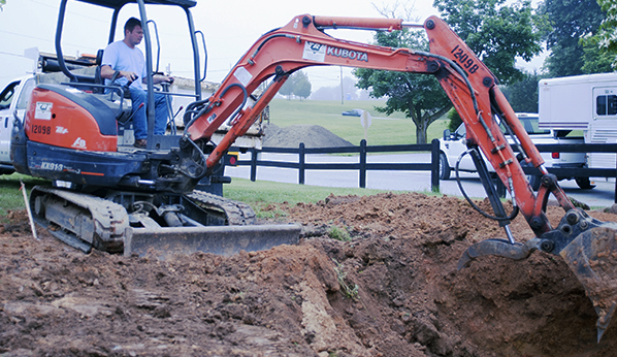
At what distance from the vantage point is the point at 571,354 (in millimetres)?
5050

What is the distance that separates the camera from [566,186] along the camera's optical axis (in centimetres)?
1671

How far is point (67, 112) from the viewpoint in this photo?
6205 mm

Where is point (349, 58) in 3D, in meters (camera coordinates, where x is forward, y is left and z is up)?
(5.57, -0.38, 1.14)

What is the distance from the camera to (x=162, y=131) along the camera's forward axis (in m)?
6.61

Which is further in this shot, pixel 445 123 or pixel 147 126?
pixel 445 123

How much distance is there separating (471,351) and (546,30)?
97.7 feet

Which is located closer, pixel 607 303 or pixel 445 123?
pixel 607 303

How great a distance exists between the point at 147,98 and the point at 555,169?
7.08 metres

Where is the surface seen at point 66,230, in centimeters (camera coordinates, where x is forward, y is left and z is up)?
(665, 273, -59)

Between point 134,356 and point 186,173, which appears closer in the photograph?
point 134,356

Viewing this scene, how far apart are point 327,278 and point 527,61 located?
2844 centimetres

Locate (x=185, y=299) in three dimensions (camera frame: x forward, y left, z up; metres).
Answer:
(4.27, 0.89, -0.87)

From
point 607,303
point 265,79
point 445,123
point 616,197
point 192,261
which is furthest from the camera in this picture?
point 445,123

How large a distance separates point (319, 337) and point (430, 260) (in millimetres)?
2589

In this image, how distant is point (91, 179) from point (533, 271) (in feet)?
14.5

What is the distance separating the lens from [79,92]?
21.2 ft

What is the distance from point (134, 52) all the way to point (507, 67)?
1049 inches

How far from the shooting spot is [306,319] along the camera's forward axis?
4.12 metres

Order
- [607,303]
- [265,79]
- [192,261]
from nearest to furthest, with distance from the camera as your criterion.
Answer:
[607,303] < [192,261] < [265,79]

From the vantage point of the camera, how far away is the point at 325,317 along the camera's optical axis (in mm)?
4236

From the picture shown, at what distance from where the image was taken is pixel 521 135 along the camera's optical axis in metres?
4.87

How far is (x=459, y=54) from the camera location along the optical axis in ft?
16.7
